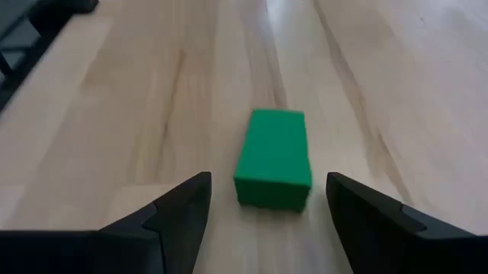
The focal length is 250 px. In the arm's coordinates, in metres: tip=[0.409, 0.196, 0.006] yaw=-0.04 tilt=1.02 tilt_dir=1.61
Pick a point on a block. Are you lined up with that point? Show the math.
Block: at (273, 158)
Going straight down, the gripper lands at: (269, 179)
Offset right in the picture ≈ 0.002 m
Offset up in the picture ≈ 0.004 m
Picture right, in the arm's axes = (cos(yaw), sin(yaw)) = (cos(-0.04), sin(-0.04)) = (0.999, -0.040)
Picture up, in the arm's axes = (-sin(yaw), cos(yaw)) = (0.040, 0.999)
Move = offset right * picture right + offset up * picture up = 0.002 * (0.999, -0.040) + 0.004 * (0.040, 0.999) = (0.002, 0.004) m
New position = tip + move = (0.409, 0.196) + (0.002, 0.004) = (0.411, 0.200) m
Distance to move = sqrt(0.002^2 + 0.004^2) = 0.004 m
Lined up (within 0.02 m)? 0.004 < 0.02, so yes
